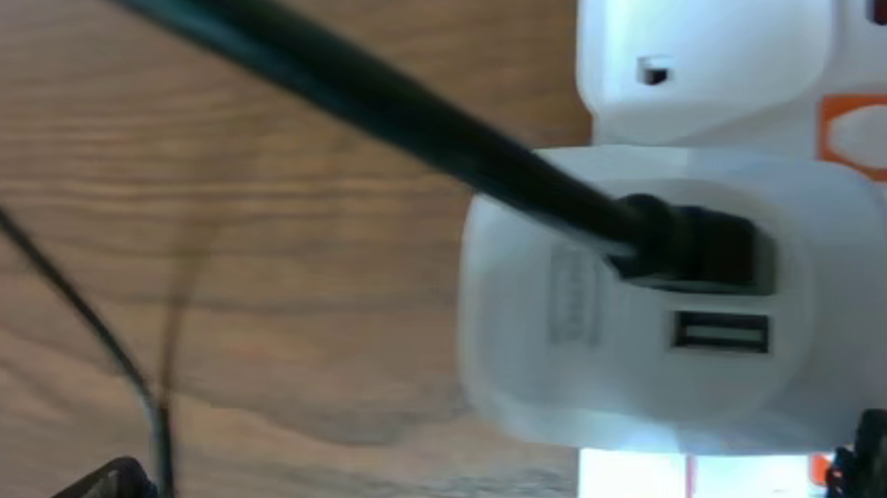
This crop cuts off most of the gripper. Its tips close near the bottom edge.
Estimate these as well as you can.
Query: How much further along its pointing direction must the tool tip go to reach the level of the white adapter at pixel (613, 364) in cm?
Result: 1.6 cm in the pointing direction.
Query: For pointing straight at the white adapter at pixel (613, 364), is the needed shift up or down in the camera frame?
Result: Up in the wrist-cam view.
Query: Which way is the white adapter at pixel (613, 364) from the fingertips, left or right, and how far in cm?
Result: 2.1 cm right, more or less.
